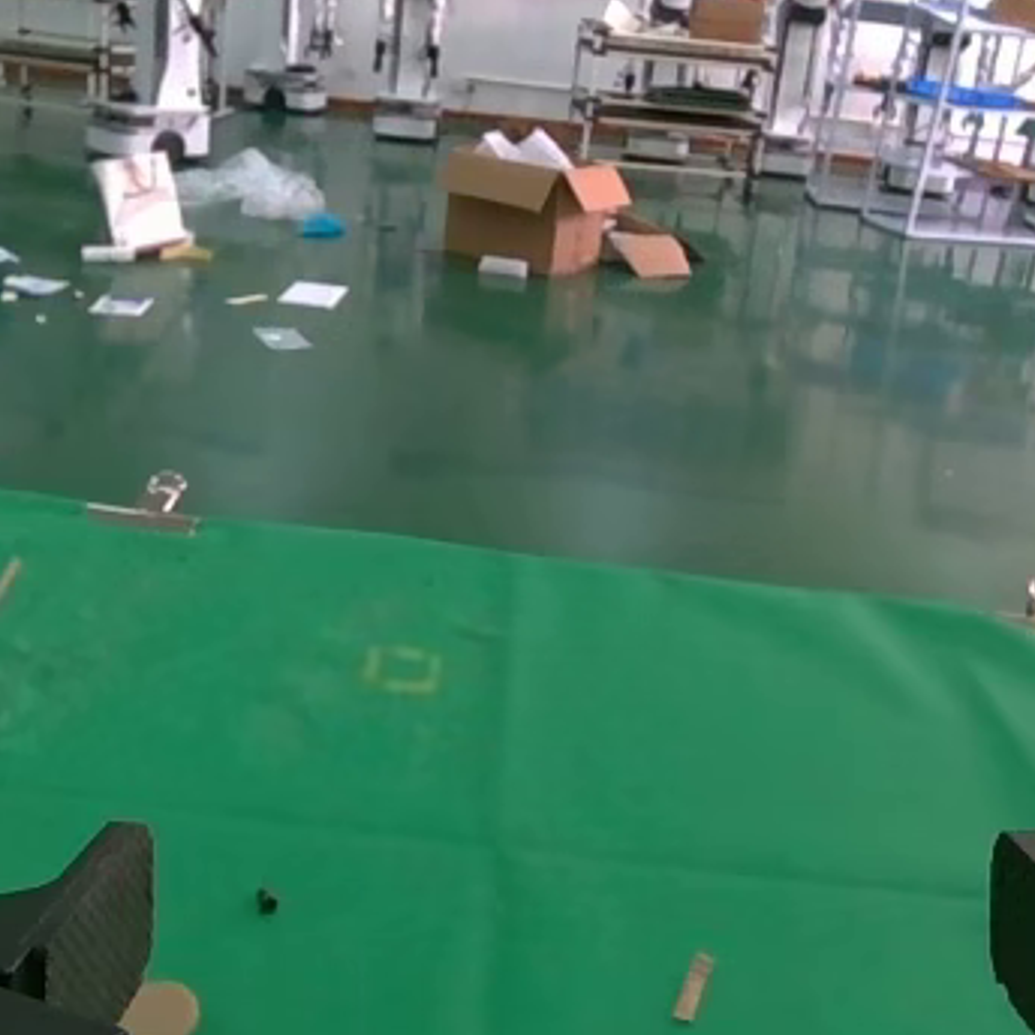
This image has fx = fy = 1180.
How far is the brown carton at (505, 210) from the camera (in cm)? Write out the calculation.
Real span ~ 58.6 cm
Endpoints: (448, 203), (606, 224)
Span in the image = sqrt((606 - 448)**2 + (224 - 203)**2) = 159 px
Depth = focal length * real span / span in the image = 1180 * 58.6 / 159 = 434.9 cm
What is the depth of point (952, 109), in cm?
577.8
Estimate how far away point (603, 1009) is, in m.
0.435
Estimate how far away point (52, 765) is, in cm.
53.1
